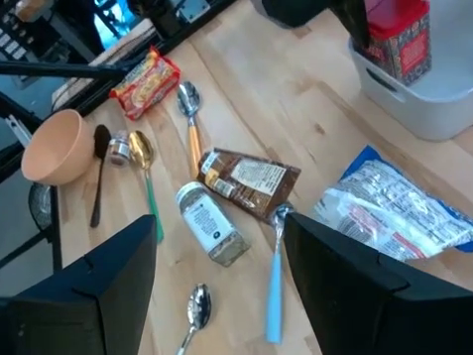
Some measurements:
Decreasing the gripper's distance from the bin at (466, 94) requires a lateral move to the right.
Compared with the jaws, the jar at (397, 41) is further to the right in the image.
